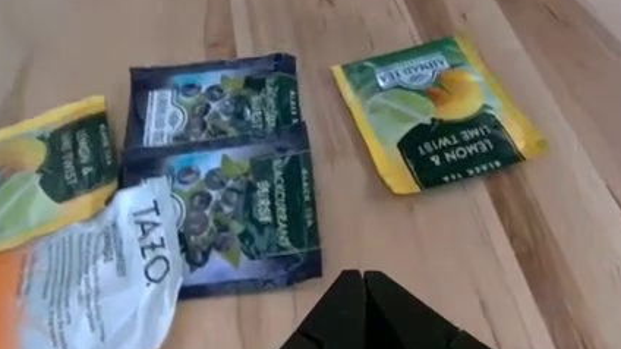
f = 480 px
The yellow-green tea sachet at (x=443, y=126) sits 19.2 centimeters from the camera.
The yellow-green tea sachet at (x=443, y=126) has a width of 6.4 centimeters.
